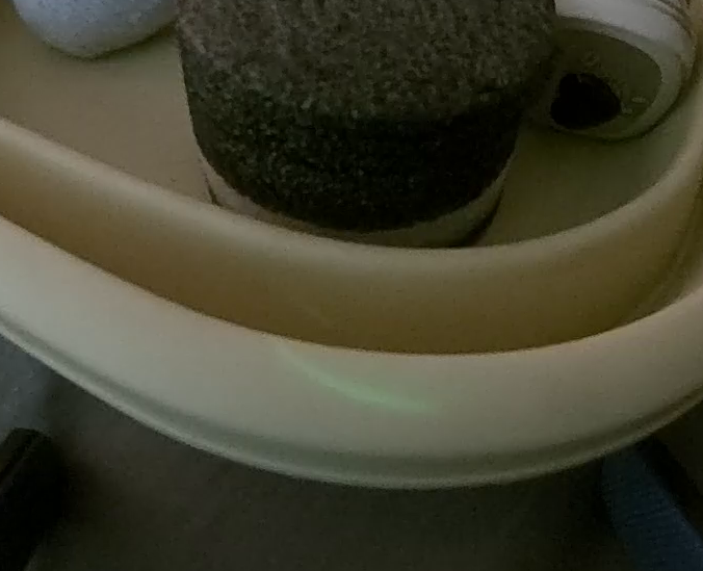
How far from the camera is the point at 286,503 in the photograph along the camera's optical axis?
10.9 cm

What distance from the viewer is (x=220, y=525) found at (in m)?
0.106

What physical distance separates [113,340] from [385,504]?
0.205 ft

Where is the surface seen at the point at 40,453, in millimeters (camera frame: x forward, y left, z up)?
(101, 55, -31)

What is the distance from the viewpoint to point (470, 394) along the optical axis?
0.215ft

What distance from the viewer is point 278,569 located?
102 millimetres

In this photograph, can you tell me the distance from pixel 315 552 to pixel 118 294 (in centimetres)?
6.2

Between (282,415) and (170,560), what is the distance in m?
0.055

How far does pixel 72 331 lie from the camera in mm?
69

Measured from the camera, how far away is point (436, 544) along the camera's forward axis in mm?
106

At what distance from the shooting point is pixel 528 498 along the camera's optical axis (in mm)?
111

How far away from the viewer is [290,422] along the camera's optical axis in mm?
66

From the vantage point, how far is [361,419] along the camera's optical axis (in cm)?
6.5

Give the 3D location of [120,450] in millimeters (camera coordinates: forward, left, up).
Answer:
(112, 43, -32)

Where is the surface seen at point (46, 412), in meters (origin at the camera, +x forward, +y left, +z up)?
(0.115, 0.061, -0.026)

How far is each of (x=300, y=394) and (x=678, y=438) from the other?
0.278 feet

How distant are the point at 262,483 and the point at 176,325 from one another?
0.054 metres

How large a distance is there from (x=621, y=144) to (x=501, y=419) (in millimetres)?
85
